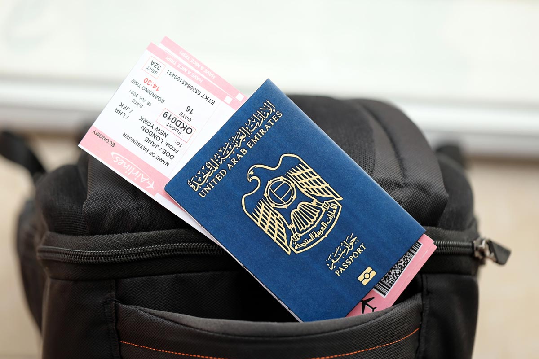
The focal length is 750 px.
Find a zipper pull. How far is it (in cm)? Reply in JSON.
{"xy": [490, 250], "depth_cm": 47.0}
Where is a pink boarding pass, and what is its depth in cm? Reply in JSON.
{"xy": [159, 124], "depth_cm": 43.4}
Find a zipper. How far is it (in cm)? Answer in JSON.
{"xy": [215, 250], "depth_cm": 44.0}
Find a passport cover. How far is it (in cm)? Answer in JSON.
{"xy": [294, 208], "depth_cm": 42.9}
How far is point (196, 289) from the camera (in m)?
0.45
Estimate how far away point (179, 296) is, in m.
0.44
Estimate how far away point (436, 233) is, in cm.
45.2
